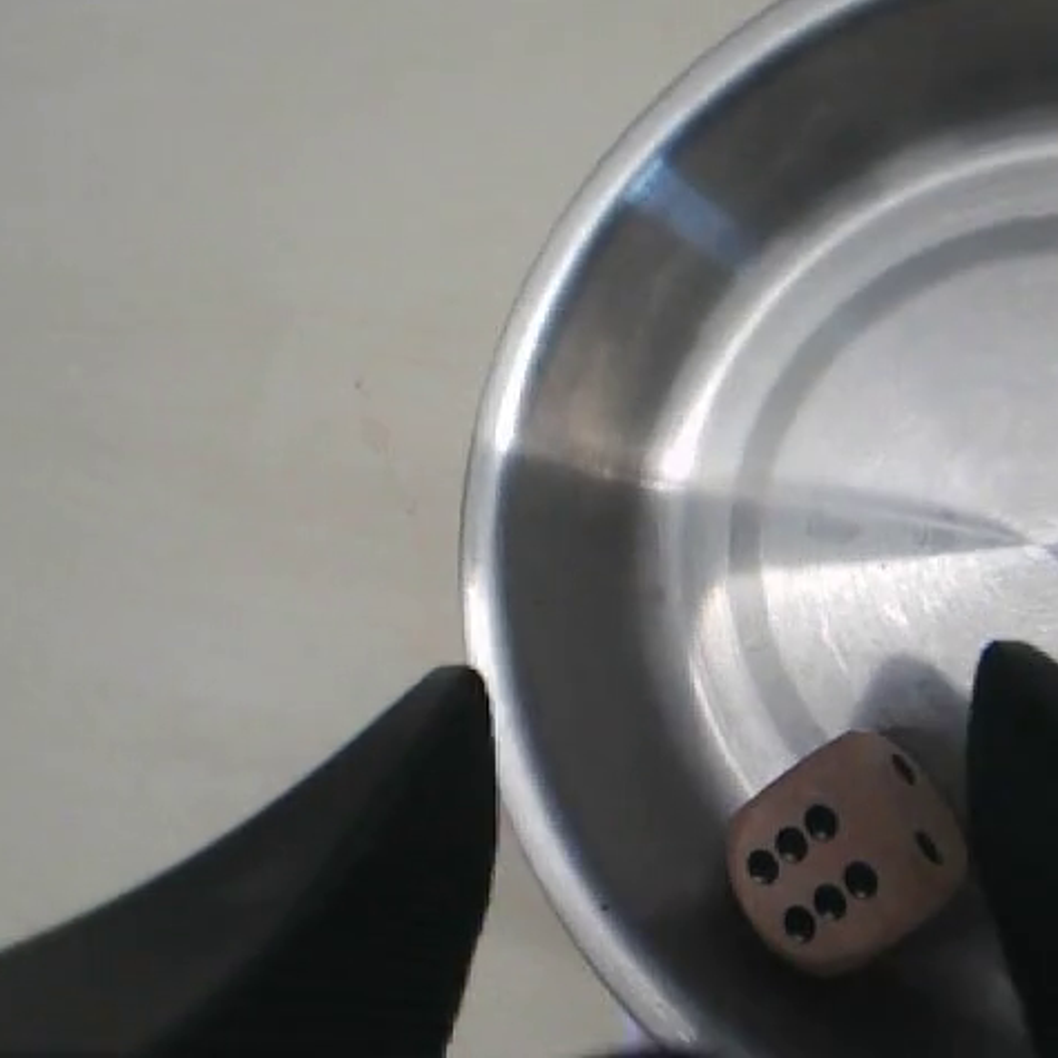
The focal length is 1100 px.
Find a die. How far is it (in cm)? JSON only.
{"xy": [844, 853], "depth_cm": 16.5}
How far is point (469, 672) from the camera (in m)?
0.114
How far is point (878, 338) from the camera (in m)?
0.201
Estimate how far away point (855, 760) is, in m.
0.173
